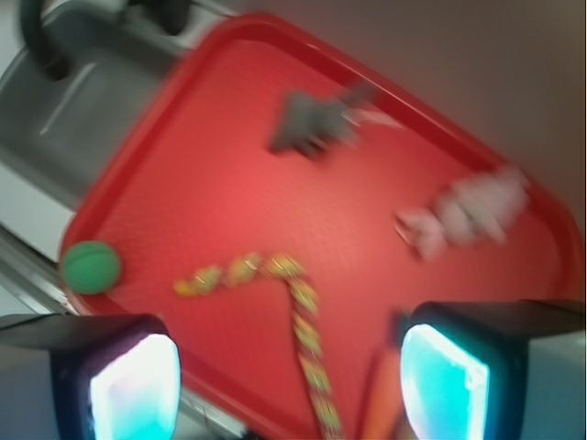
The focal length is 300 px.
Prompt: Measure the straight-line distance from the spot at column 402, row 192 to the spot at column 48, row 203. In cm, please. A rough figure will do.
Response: ~32 centimetres.

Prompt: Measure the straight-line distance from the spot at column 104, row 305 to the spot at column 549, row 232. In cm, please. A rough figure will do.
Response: ~43 centimetres.

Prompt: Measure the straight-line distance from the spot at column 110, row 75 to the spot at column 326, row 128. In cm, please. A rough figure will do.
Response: ~21 centimetres.

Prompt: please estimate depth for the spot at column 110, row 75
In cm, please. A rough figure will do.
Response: ~27 centimetres.

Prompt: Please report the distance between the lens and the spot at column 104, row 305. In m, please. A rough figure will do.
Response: ~0.24 metres.

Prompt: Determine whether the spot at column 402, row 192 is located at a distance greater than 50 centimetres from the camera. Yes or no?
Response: No.

